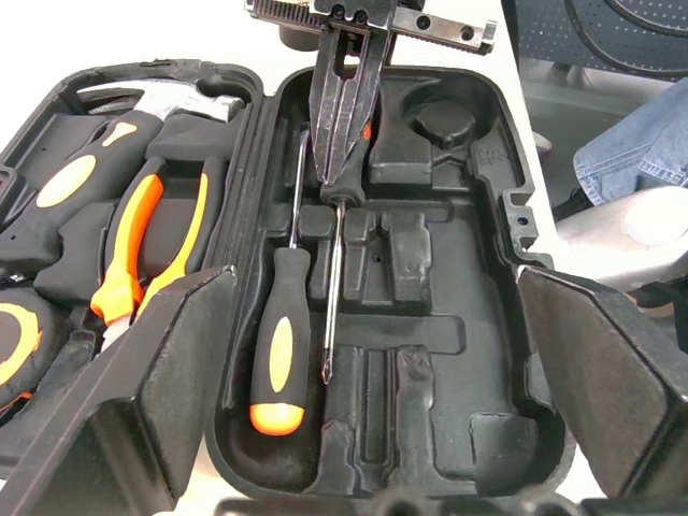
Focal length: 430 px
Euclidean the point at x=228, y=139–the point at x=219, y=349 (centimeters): 18
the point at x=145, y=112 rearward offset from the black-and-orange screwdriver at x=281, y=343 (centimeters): 8
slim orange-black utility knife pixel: no slim orange-black utility knife visible
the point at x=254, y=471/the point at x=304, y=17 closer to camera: point at x=254, y=471
